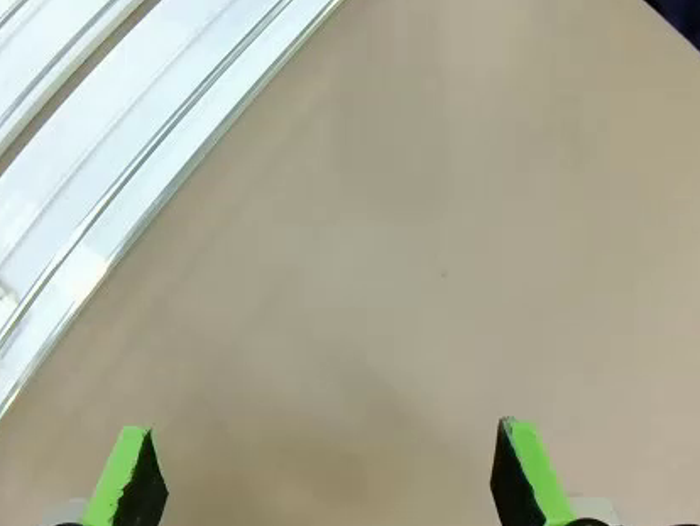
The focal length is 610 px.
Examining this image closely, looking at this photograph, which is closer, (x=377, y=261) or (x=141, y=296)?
(x=141, y=296)

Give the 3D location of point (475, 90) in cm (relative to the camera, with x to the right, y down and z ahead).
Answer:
(6.2, -8.4, 28.6)

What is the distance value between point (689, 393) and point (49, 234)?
318mm

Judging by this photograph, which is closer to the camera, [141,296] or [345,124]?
[141,296]

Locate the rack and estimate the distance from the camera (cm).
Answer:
(136, 75), 25.2 cm

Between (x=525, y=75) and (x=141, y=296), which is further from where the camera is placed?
(x=525, y=75)

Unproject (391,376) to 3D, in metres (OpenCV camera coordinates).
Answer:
(0.018, 0.048, 0.257)

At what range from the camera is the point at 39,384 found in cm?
22.8

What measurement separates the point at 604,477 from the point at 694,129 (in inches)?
7.92

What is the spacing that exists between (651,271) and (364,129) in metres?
0.164

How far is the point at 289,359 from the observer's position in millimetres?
250

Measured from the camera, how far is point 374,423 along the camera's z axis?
25.2 cm

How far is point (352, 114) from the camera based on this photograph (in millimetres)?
272

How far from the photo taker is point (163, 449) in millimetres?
234

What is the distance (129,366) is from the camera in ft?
0.778

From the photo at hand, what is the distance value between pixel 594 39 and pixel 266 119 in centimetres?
18.8

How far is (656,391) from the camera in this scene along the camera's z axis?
28.1 cm

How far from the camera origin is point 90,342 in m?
0.235
